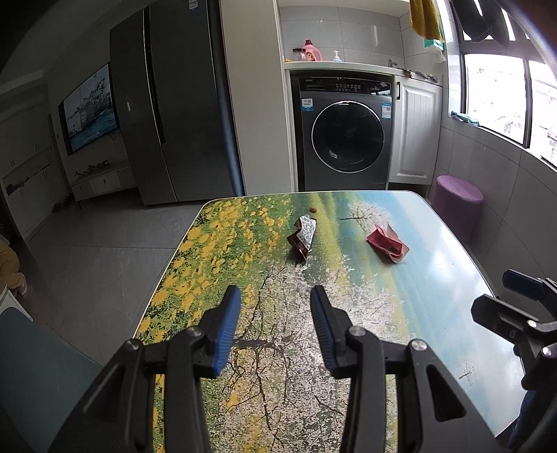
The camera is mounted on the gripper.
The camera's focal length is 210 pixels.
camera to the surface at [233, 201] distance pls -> about 0.538 metres
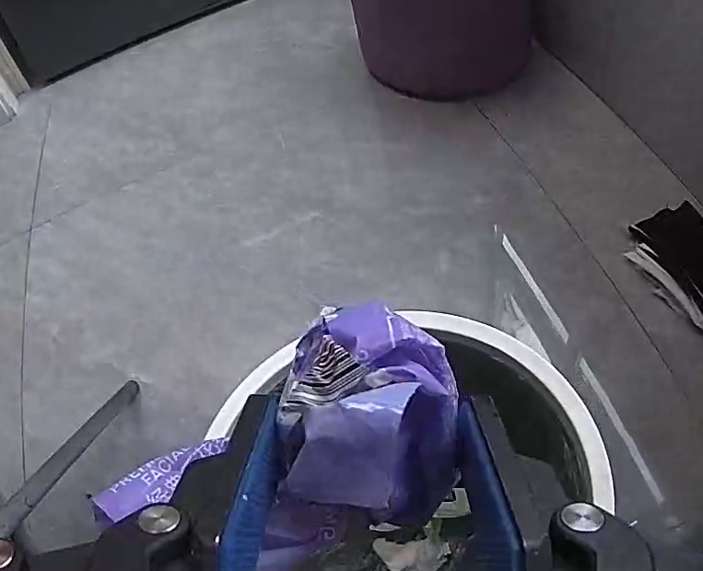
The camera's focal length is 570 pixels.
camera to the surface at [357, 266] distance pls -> about 0.728 metres
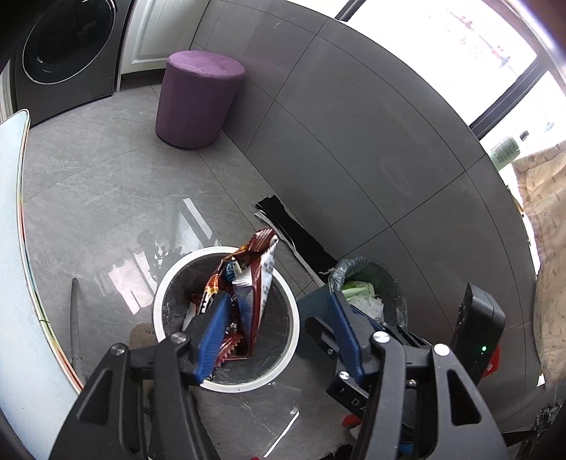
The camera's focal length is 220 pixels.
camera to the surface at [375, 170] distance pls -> about 0.576 metres
